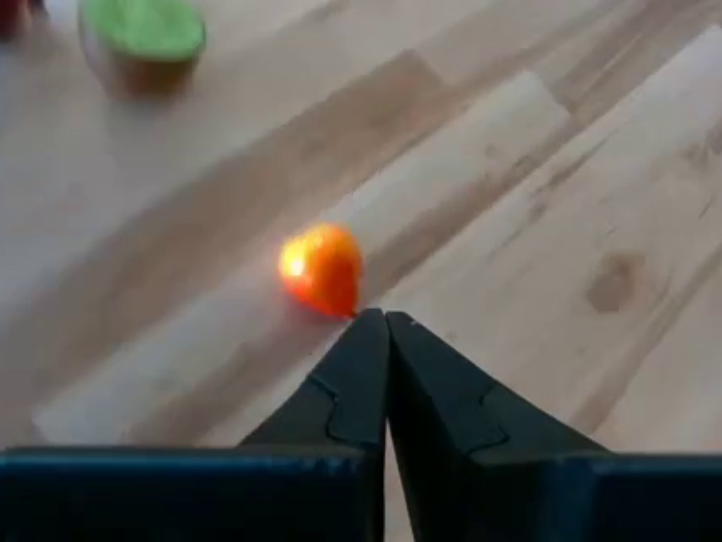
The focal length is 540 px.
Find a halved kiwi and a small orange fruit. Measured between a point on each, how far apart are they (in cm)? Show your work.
Halved kiwi: pixel (142, 24), depth ~ 20.6 cm
Small orange fruit: pixel (319, 264), depth ~ 20.2 cm
Difference in the image plane ~ 11.4 cm
Depth difference = 20.6 - 20.2 = 0.4 cm
Total distance = sqrt(difference in the image plane**2 + depth difference**2) = sqrt(11.4**2 + 0.4**2) = 11.4 cm
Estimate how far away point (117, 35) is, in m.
0.20
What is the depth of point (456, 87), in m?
0.27
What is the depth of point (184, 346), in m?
0.20
